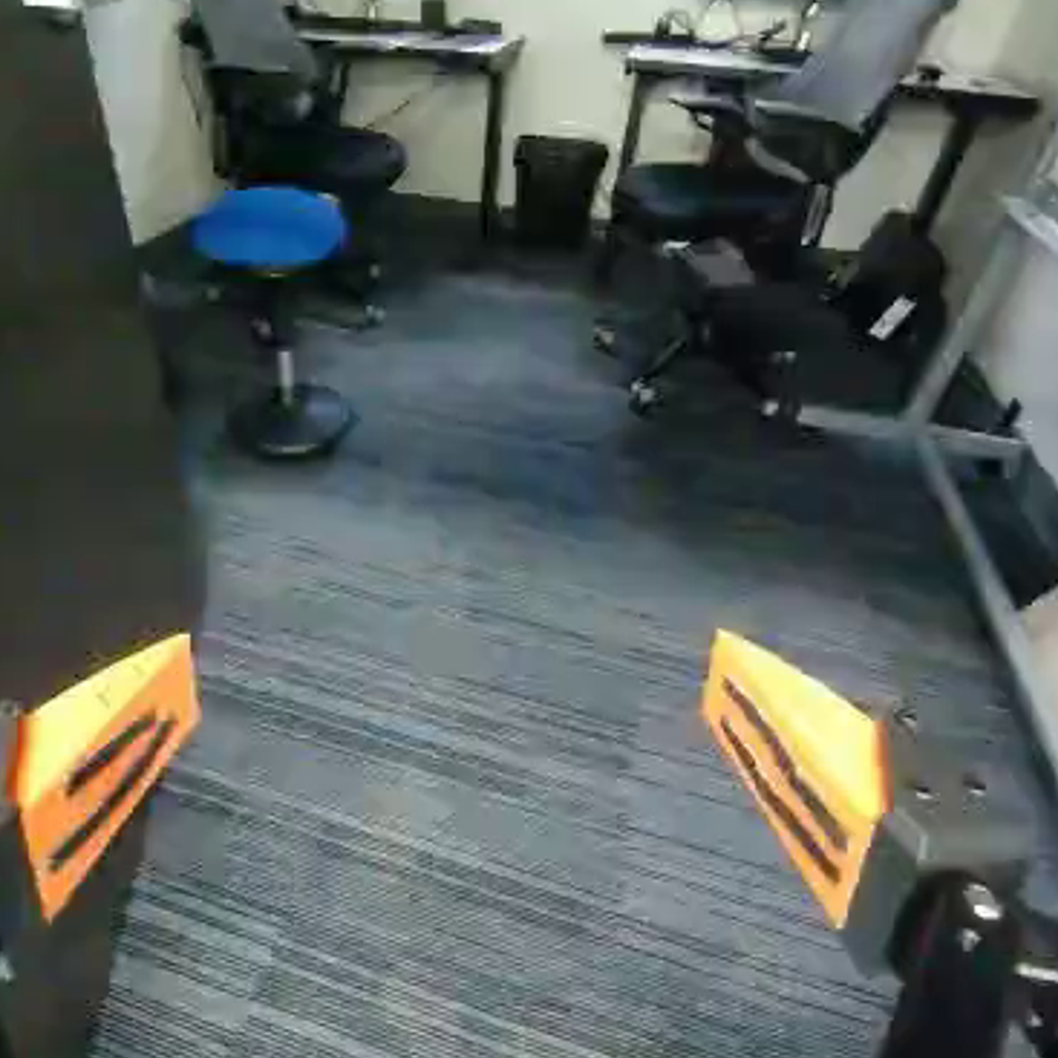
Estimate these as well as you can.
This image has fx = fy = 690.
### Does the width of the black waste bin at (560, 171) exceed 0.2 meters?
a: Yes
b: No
a

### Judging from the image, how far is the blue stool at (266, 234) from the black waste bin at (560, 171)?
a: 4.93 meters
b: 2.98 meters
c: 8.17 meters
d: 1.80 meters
d

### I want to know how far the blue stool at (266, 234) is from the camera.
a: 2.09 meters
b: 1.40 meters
b

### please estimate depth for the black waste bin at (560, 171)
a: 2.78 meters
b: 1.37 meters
a

